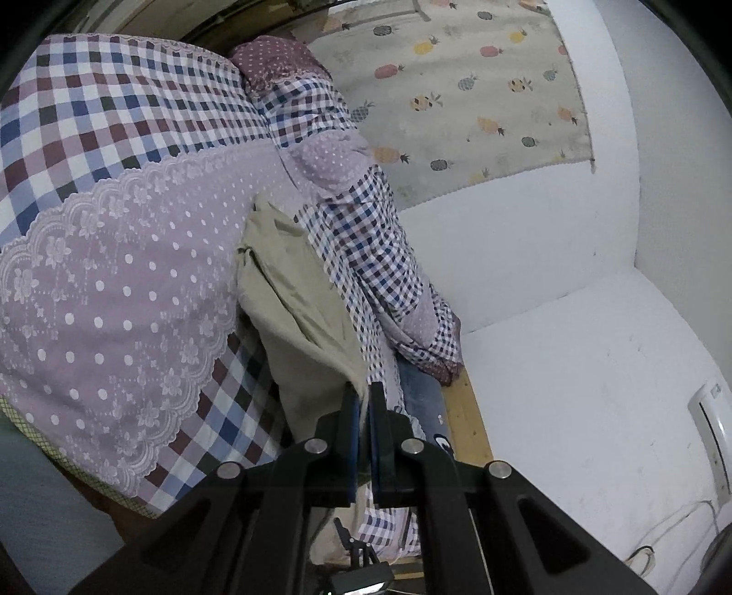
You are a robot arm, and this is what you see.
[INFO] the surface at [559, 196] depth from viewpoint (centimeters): 133.3
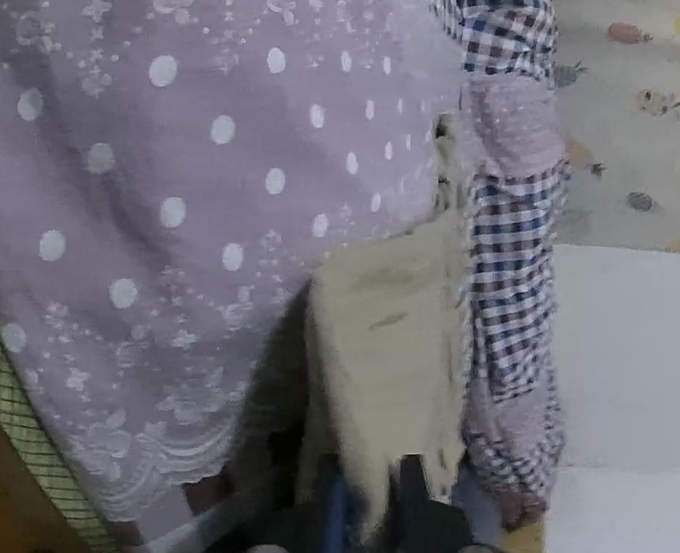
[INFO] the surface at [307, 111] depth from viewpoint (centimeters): 15.0
